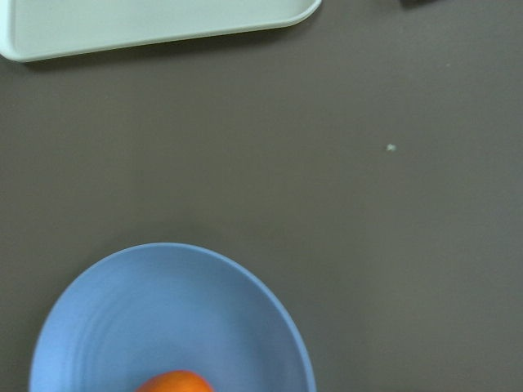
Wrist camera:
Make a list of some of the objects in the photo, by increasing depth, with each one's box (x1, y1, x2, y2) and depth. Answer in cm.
1. blue plate: [29, 243, 315, 392], 30.6 cm
2. white tray: [0, 0, 321, 61], 35.1 cm

